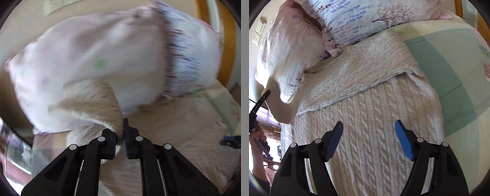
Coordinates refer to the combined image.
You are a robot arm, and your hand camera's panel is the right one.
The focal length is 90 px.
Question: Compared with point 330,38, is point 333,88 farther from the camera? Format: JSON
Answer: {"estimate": false}

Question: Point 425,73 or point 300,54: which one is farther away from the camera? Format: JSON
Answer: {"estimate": "point 300,54"}

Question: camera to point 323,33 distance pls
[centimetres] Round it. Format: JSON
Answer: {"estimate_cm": 23}

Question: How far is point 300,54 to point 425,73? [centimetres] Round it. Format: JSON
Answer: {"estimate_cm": 36}

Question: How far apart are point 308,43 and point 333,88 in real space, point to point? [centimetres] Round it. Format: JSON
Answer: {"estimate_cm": 20}

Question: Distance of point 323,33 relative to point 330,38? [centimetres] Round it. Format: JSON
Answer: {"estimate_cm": 3}

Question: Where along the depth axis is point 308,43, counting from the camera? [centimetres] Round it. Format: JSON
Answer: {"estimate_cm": 22}

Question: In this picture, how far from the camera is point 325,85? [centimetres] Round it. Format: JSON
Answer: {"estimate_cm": 21}

